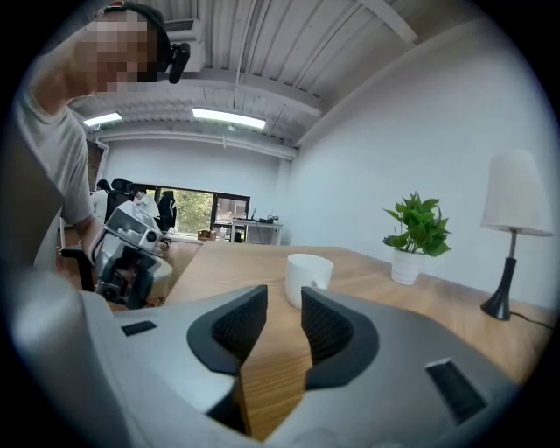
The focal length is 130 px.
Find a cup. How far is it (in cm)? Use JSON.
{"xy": [306, 275], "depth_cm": 18.6}
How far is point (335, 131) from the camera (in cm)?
163.8
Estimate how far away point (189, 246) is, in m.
2.768
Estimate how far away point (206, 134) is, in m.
2.415
